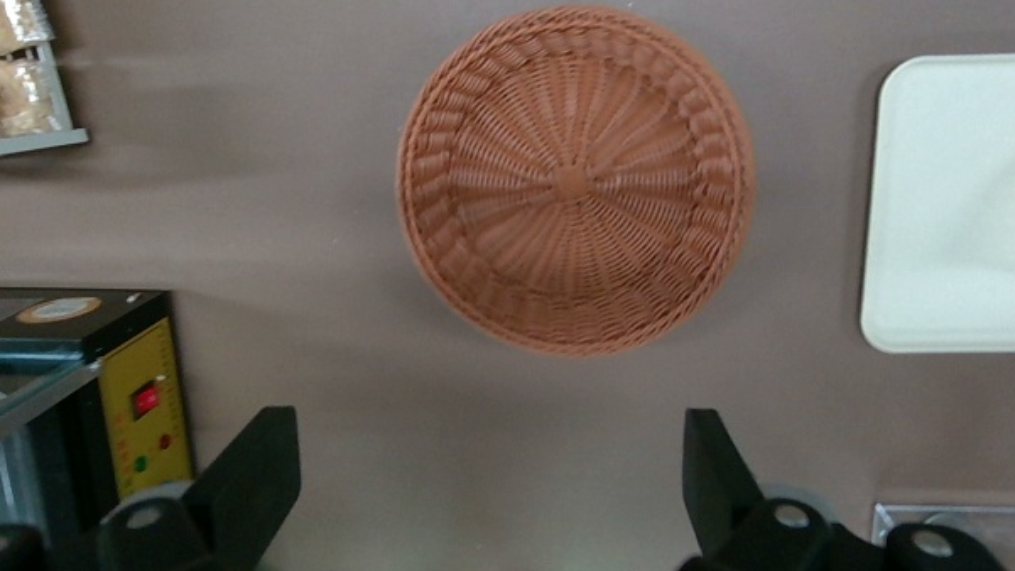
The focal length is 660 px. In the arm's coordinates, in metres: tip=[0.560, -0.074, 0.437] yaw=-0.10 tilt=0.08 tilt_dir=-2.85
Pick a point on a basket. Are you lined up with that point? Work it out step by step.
Basket: pixel (575, 179)
Spot straight below the gripper: (562, 173)
Offset right in the picture ≈ 0.012 m
Offset up in the picture ≈ -0.006 m
Picture right, in the arm's axes = (cos(yaw), sin(yaw)) = (cos(-0.10), sin(-0.10)) = (0.995, -0.100)
Picture up, in the arm's axes = (-sin(yaw), cos(yaw)) = (0.100, 0.995)
Move = offset right * picture right + offset up * picture up = 0.012 * (0.995, -0.100) + (-0.006) * (0.100, 0.995) = (0.011, -0.007) m
Goal = tip + move = (0.560, -0.074) + (0.011, -0.007) = (0.571, -0.081) m
Distance to move = sqrt(0.011^2 + (-0.007)^2) = 0.013 m
Lined up (within 0.02 m)? 0.013 < 0.02, so yes
